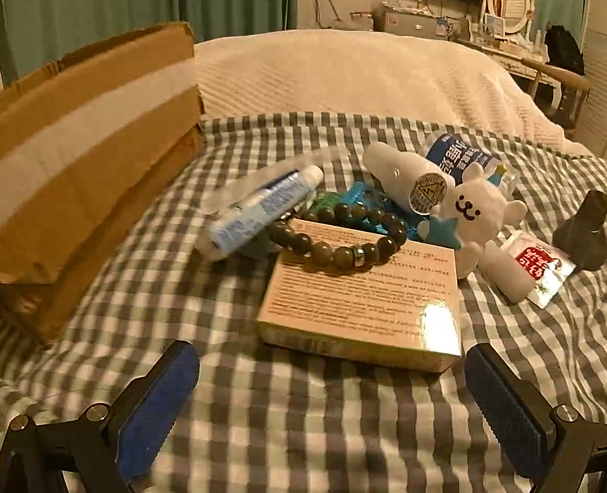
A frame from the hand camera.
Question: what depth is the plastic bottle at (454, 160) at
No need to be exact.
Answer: 237mm.

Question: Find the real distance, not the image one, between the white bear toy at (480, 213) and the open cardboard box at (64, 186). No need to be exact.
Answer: 254mm.

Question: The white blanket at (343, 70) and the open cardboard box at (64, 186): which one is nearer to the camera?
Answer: The open cardboard box.

